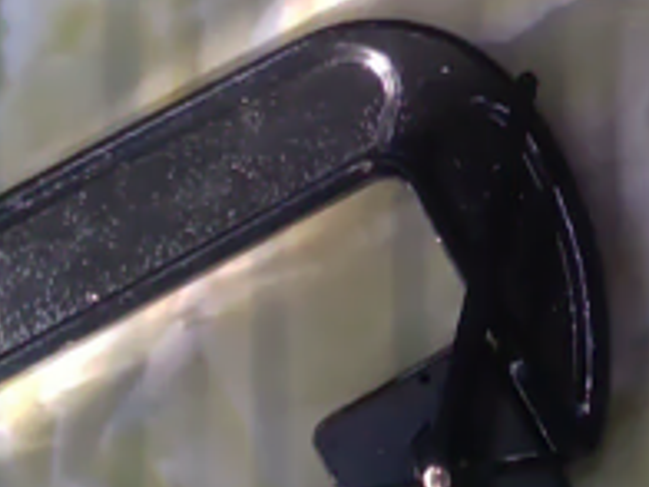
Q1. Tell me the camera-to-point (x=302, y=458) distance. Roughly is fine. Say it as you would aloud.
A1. forty-two centimetres

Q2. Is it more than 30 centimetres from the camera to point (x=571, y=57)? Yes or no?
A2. yes

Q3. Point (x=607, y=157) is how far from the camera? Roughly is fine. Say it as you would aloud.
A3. forty-one centimetres

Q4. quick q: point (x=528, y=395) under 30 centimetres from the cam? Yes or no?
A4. no

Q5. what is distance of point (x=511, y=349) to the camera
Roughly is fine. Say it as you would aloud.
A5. thirty-nine centimetres

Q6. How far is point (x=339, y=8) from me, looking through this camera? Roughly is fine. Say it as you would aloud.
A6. forty-two centimetres

